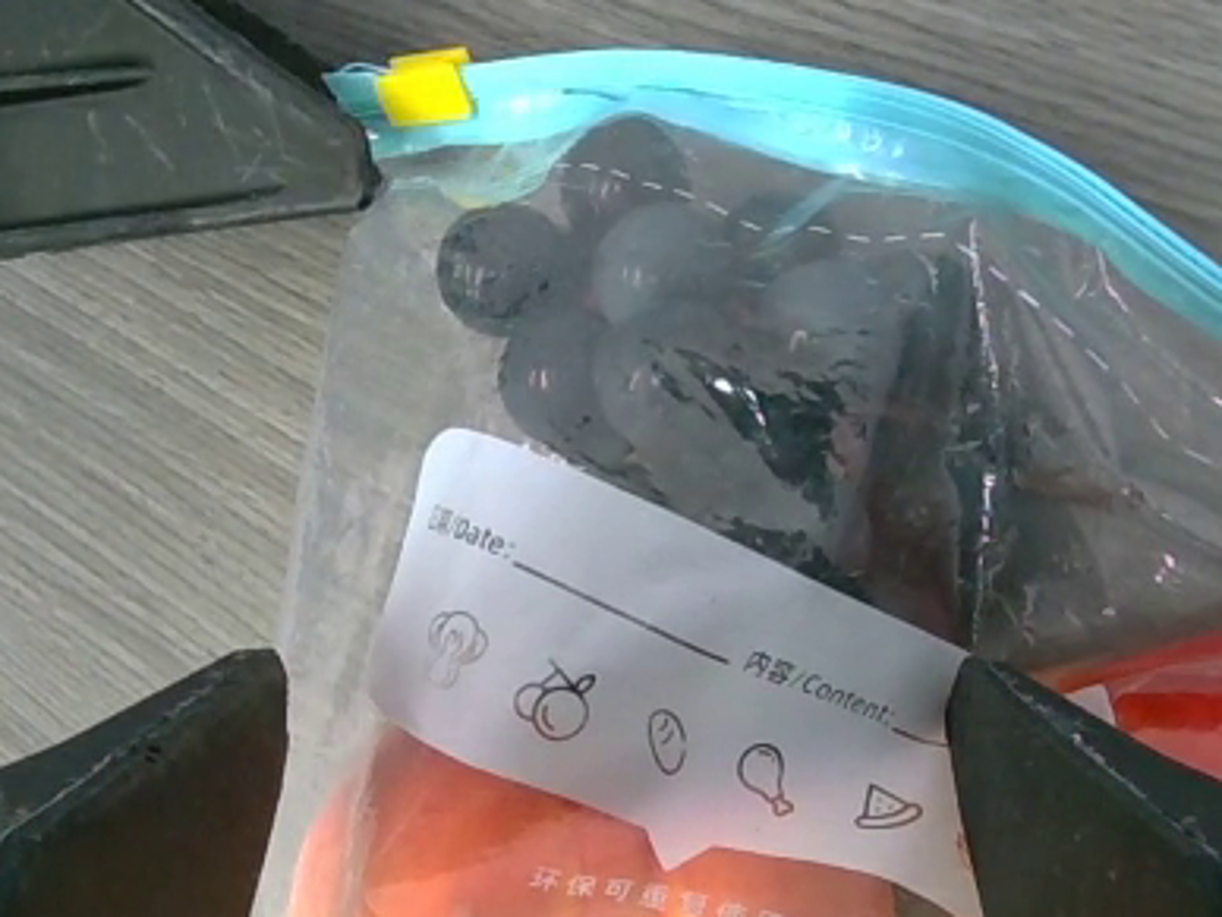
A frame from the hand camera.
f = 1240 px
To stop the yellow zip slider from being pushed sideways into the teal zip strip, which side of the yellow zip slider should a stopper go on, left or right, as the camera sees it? right
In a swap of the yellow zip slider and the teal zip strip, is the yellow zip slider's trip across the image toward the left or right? right
